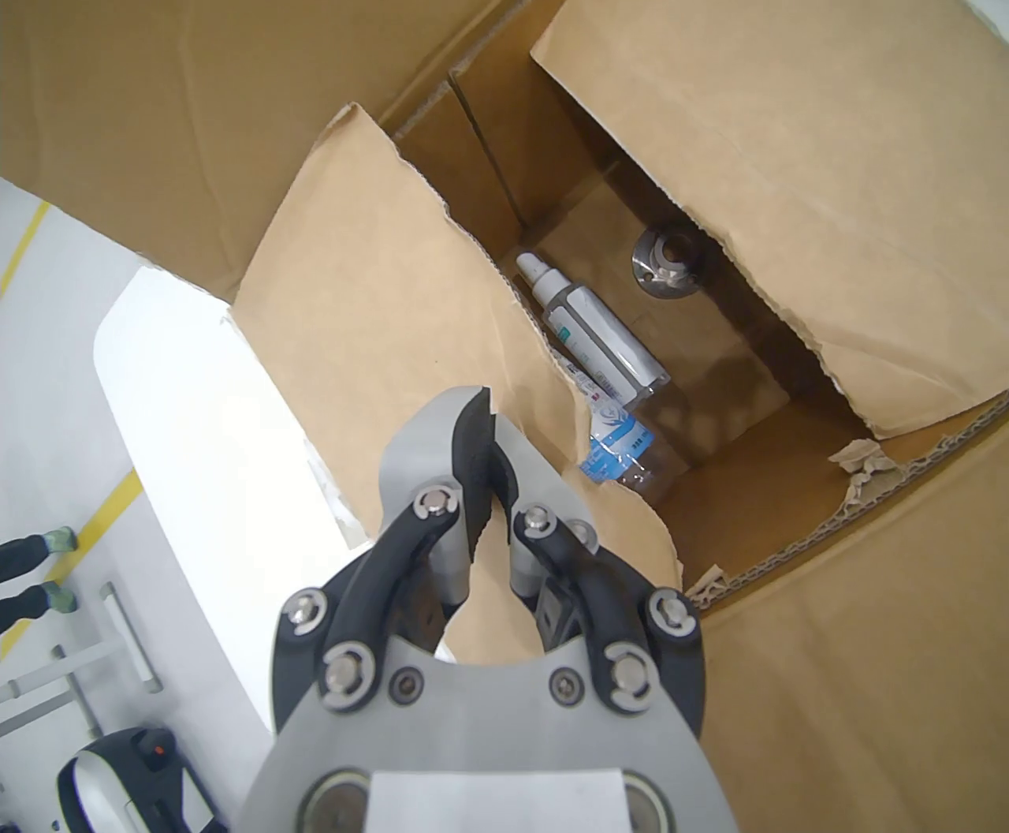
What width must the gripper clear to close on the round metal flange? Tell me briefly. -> roughly 4.6 centimetres
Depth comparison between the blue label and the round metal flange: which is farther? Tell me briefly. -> Probably the round metal flange.
